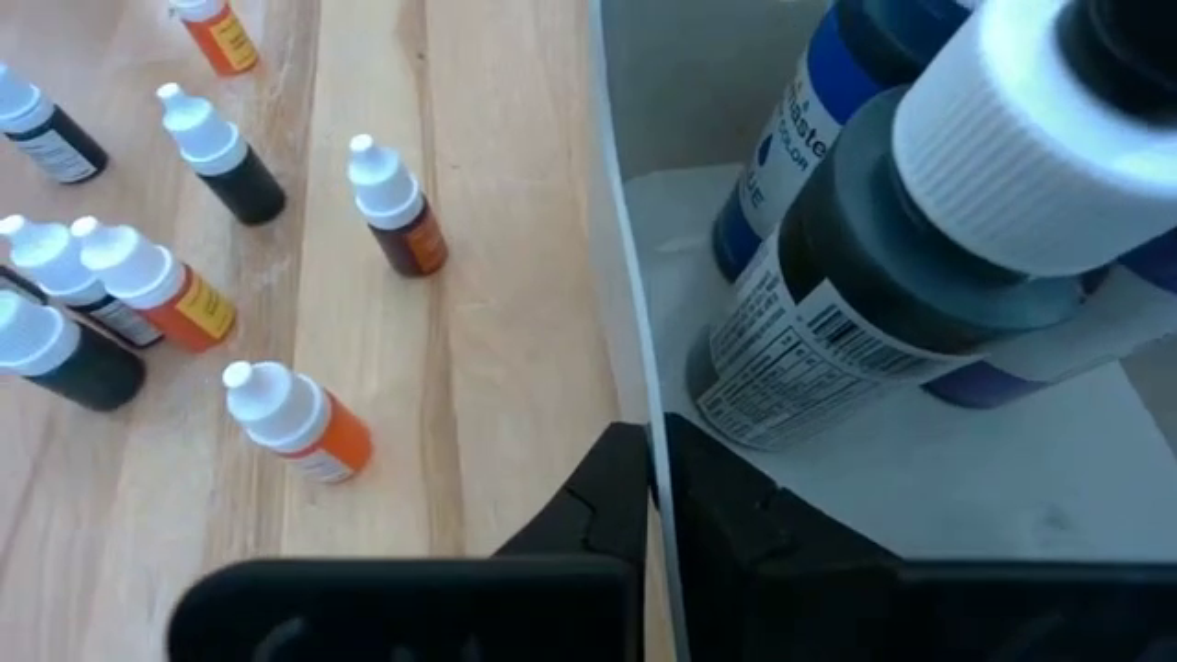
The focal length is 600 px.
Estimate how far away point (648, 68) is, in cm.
16.2
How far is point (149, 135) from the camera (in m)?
0.233
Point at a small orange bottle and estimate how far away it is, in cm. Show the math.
Position in the image: (137, 267)
Edge pixels: (129, 306), (170, 254)
Apparent span = √((170 − 129)² + (306 − 254)²) = 66 px
Real span ≈ 1.7 cm
Distance = focal length × real span ÷ apparent span = 600 × 1.7 ÷ 66 = 15.5 cm
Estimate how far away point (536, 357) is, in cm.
17.2
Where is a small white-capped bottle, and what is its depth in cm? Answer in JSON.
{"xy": [46, 249], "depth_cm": 15.1}
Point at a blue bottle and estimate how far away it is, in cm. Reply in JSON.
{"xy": [879, 37], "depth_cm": 10.2}
